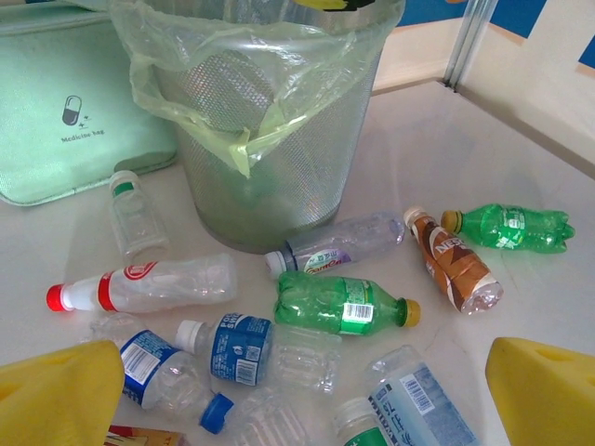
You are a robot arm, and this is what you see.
which one is more distant the spot at x=506, y=274 or the spot at x=419, y=429

The spot at x=506, y=274.

Compute the depth of the spot at x=368, y=84 in camera coordinates.

13.8 in.

Of the spot at x=224, y=360 and the spot at x=511, y=76, which is a longer way from the camera?

The spot at x=511, y=76.

The spot at x=19, y=143 is how far from the camera?

17.7 in.

Find the real distance, not the image one, between the spot at x=340, y=166 and the spot at x=224, y=360.

9.5 in.

how far is the spot at x=511, y=76 from the spot at x=368, y=84 in real life

23.9 in.

For this image, determine the depth of the spot at x=340, y=166.

16.6 in.

